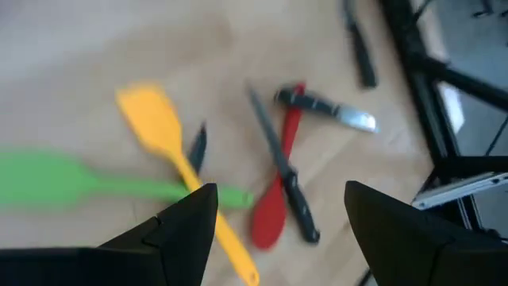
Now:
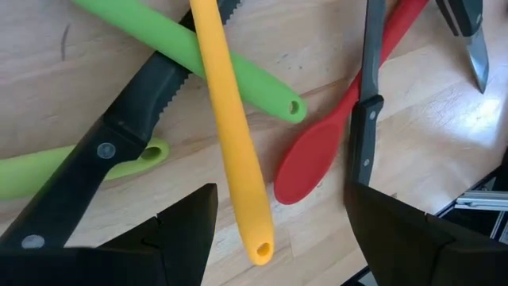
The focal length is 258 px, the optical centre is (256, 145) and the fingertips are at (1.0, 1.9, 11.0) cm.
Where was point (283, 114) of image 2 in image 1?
[237, 204]
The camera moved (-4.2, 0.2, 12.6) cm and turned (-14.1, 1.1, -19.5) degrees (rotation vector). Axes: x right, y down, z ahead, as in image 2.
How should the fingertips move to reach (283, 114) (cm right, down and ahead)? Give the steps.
Match in image 1: (237, 204)
Lens distortion: small
Corrected for the turn = (237, 204) rotated by (14.1, -1.1, 19.5) degrees = (225, 130)
Parallax in x = 225 - 283 = -58 px
Pixels from centre = 225 - 256 = -31 px
Depth = (focal length * move right - pixels from centre * move ahead) / parallax = (258 * (-4.2) - (-31) * 12.6) / (-58) = (-1083.6 - (-390.6)) / (-58) = -693 / (-58) = 11.9 cm
Right of the camera = (x - centre x) * depth / focal length = (283 - 256) * 11.9 / 258 = 1.2 cm
Down from the camera = (y - centre y) * depth / focal length = (114 - 145) * 11.9 / 258 = -1.4 cm
Offset = (right, down, depth) - fingertips = (1.2, -1.4, 11.9) - (1.0, 1.9, 11.0) = (0.2, -3.3, 0.9) cm
Is that point where the fingertips would close? no
